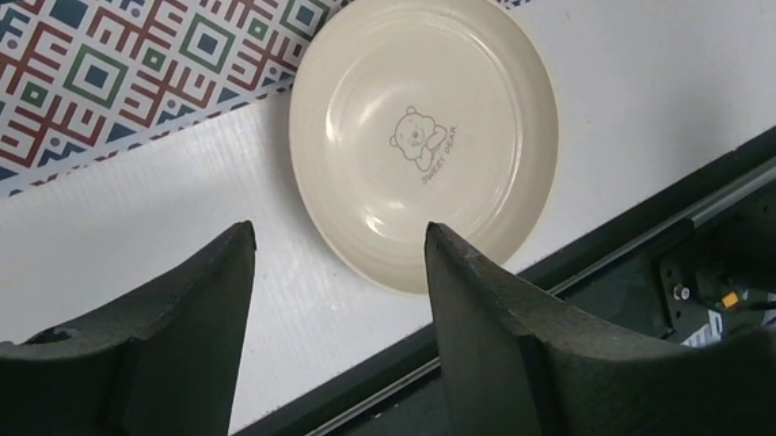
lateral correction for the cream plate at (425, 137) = Right
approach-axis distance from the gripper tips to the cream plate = 16 cm
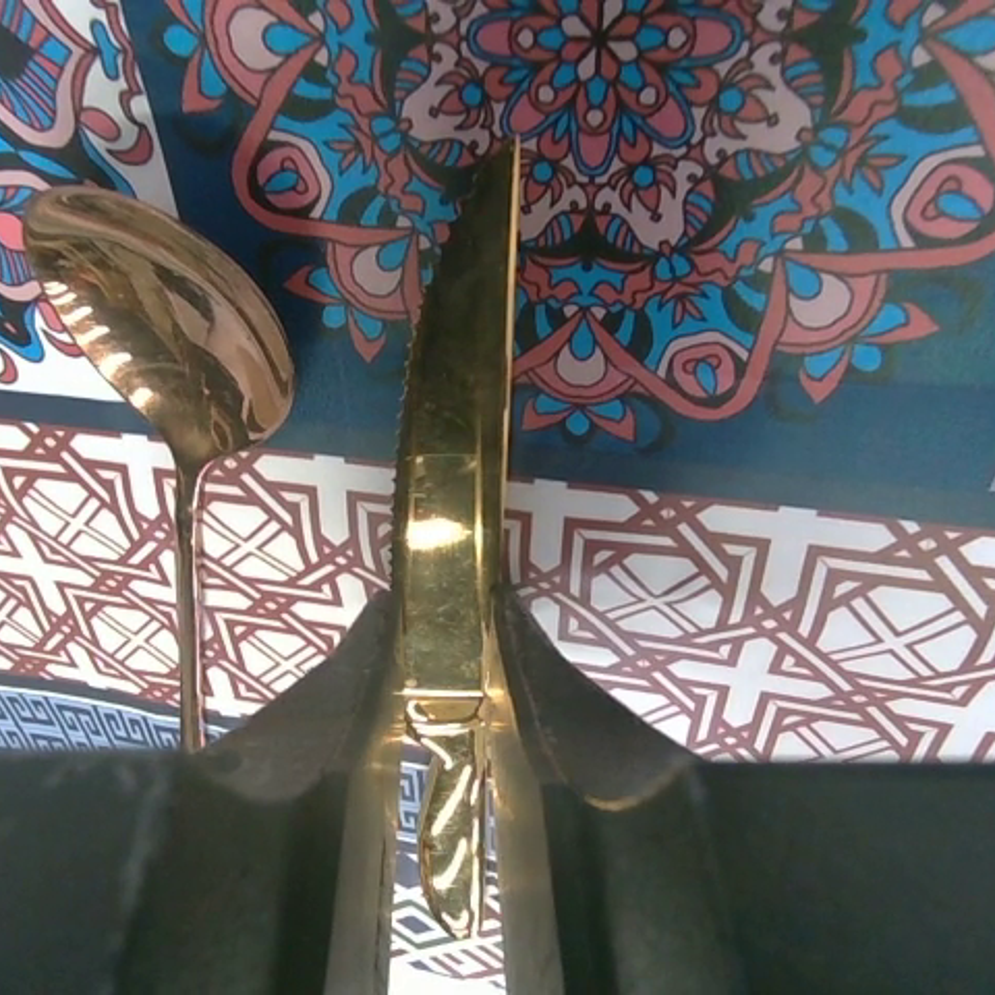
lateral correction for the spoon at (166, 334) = Left
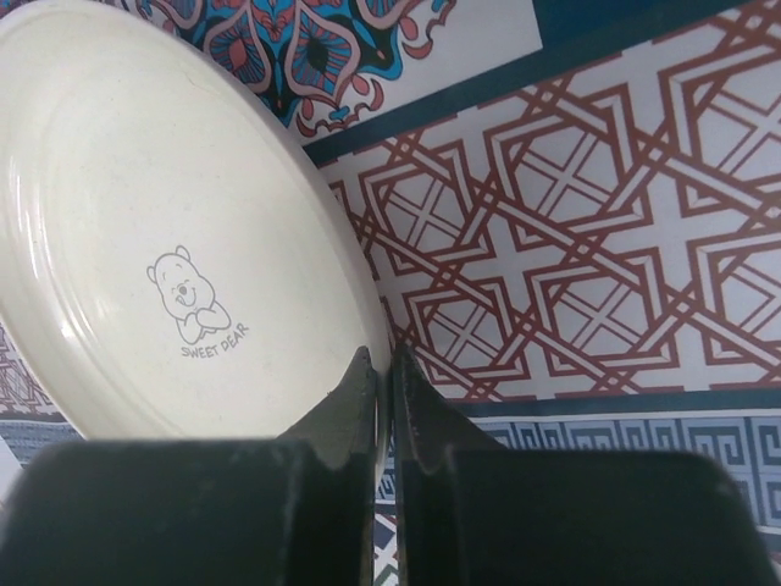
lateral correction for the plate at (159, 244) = Left
